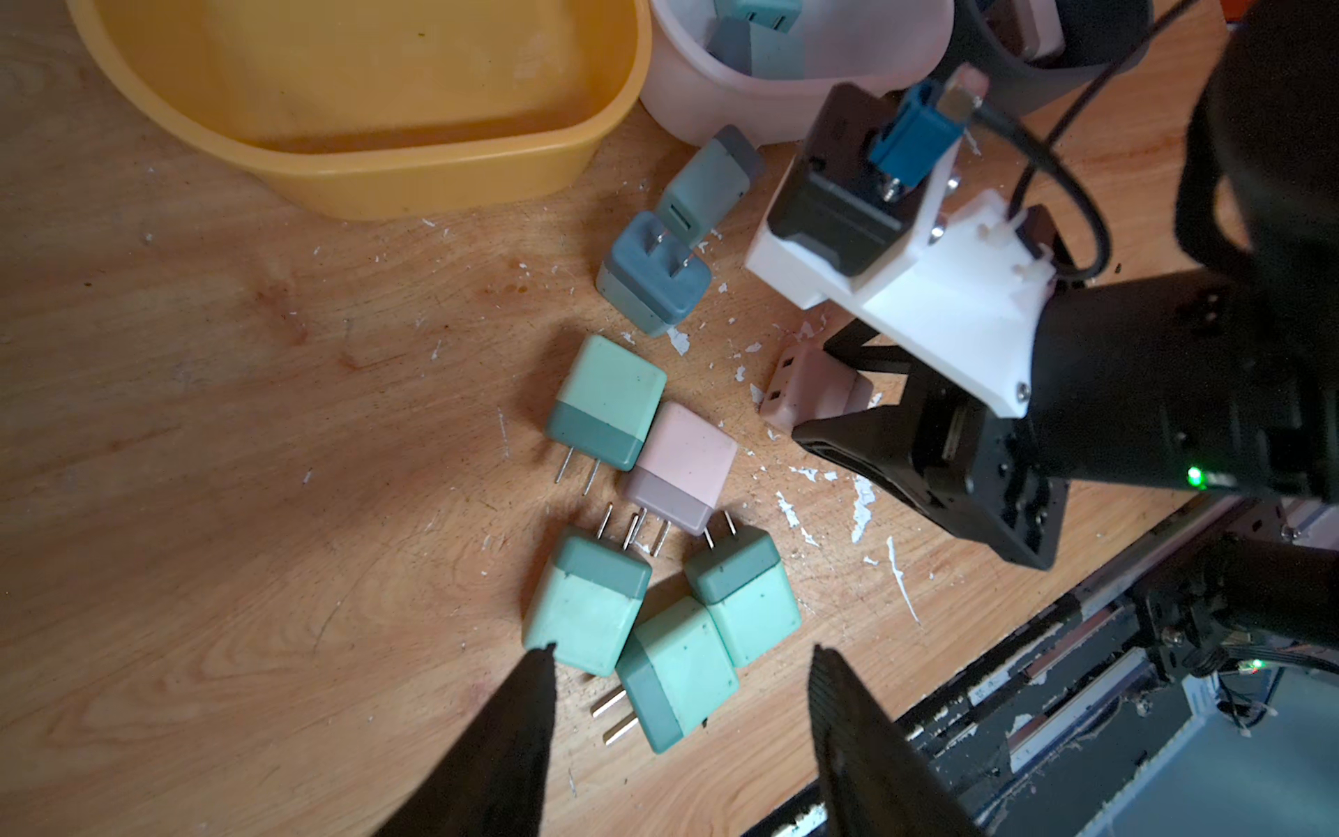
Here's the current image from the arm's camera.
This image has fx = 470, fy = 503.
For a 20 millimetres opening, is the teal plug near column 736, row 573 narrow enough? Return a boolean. false
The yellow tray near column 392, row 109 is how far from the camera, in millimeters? roughly 202 millimetres
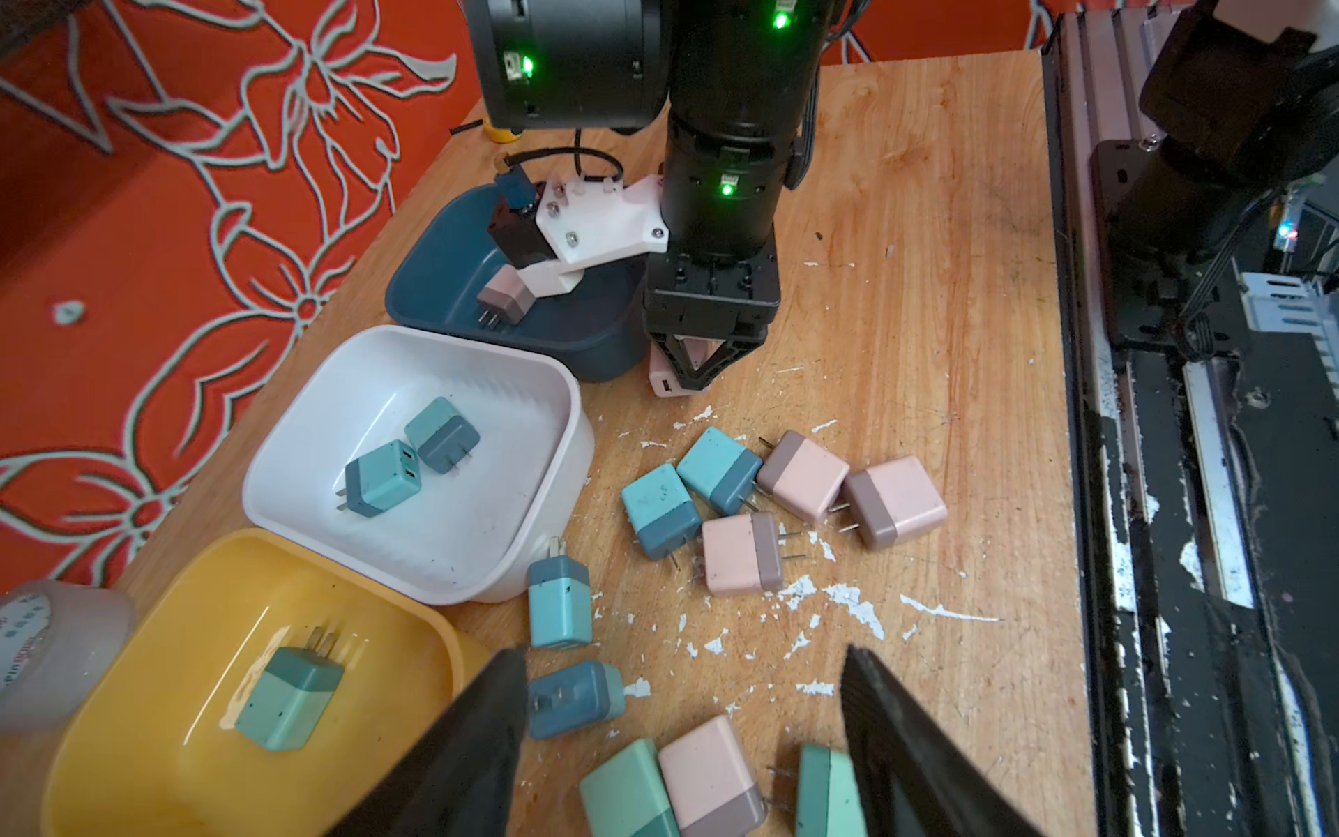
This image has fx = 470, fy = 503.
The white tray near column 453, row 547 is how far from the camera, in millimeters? roughly 349 millimetres
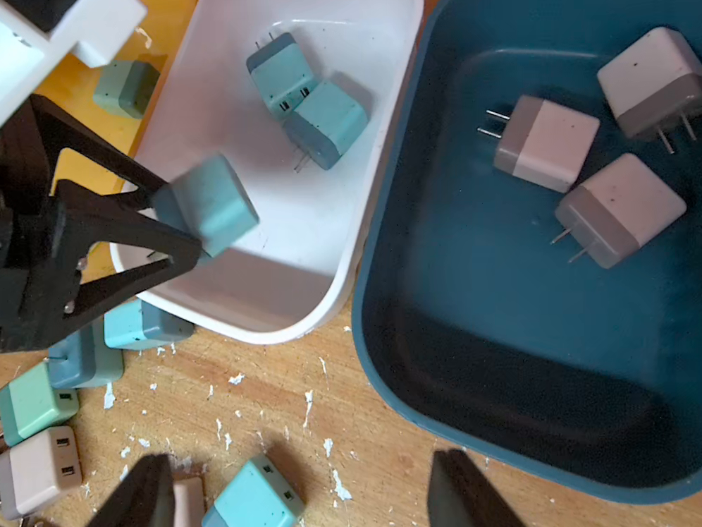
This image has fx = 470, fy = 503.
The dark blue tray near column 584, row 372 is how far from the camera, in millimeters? roughly 259 millimetres
